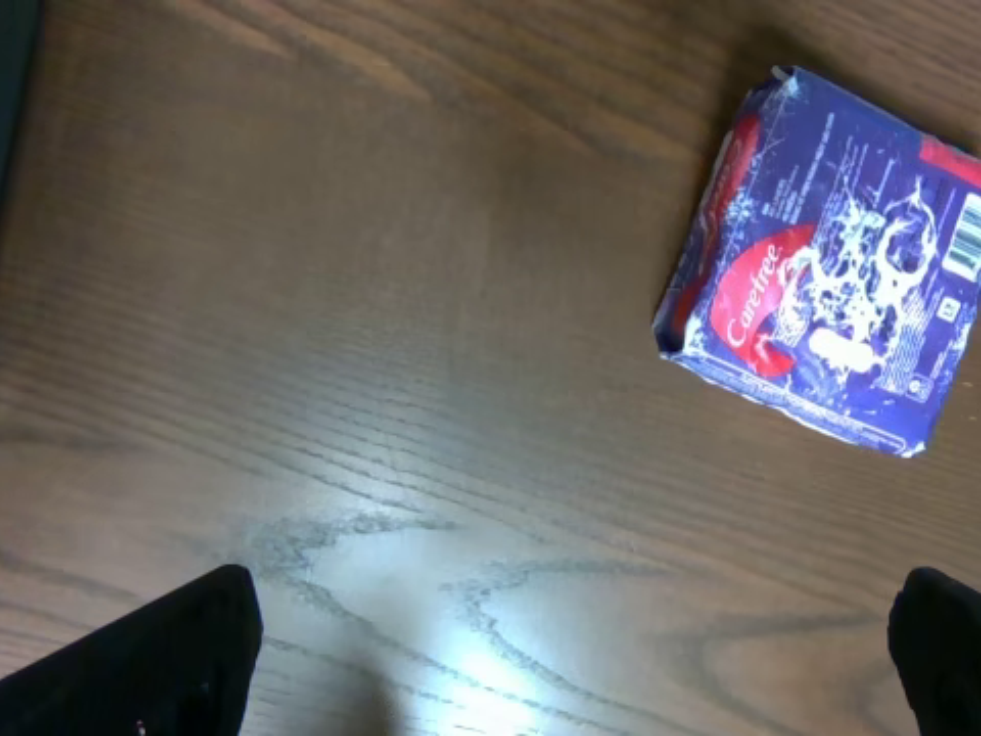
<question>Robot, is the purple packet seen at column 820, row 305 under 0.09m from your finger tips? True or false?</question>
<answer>false</answer>
